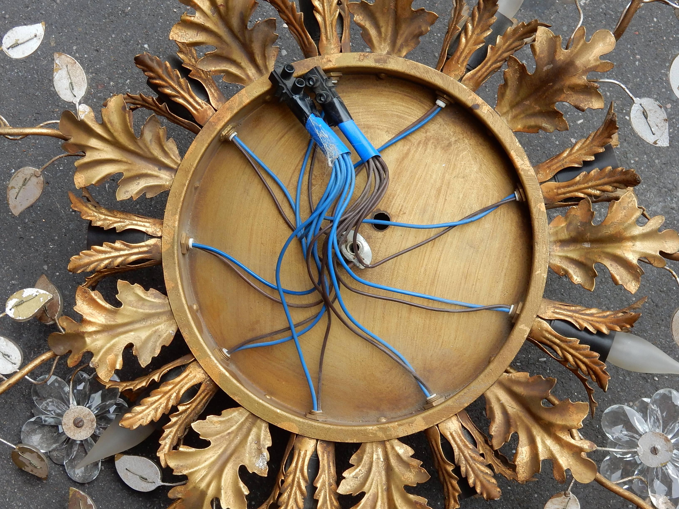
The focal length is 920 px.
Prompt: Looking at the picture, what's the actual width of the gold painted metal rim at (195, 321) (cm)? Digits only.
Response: 31.5

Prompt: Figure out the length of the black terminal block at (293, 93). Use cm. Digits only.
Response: 4.7

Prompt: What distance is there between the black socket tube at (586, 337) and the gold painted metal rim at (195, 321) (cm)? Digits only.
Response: 32.7

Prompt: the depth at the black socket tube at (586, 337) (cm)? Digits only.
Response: 77.4

